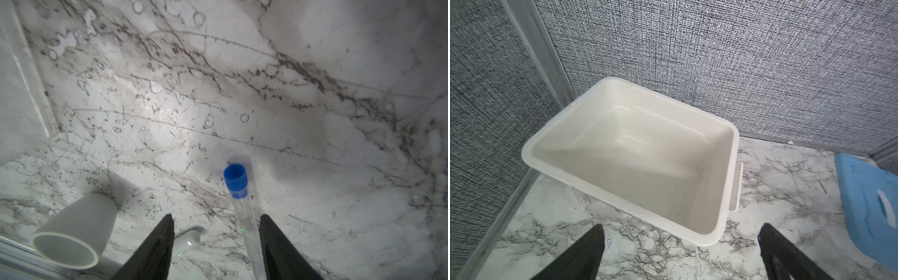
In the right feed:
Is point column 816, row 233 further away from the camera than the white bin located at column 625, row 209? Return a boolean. True
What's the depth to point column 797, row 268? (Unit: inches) 2.5
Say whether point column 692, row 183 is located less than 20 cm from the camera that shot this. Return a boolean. False
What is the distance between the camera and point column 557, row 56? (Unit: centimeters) 43.5
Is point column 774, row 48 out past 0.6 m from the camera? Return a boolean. False
